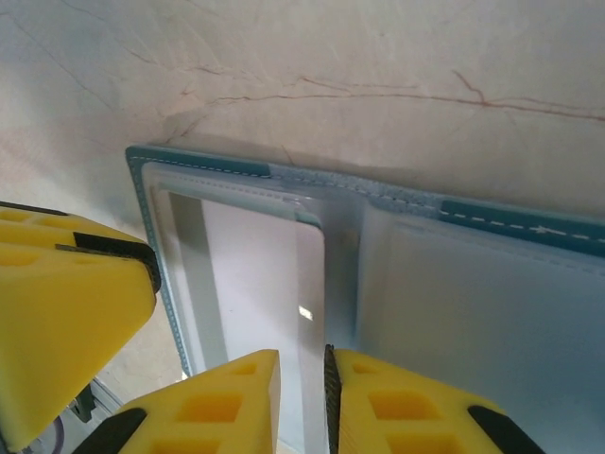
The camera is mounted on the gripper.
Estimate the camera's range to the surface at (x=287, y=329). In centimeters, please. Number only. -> 10.2
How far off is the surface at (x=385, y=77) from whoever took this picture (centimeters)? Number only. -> 7.1
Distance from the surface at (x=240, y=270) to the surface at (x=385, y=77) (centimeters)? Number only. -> 6.1
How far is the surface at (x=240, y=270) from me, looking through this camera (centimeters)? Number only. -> 10.3
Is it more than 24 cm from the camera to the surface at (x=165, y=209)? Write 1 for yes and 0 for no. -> 0
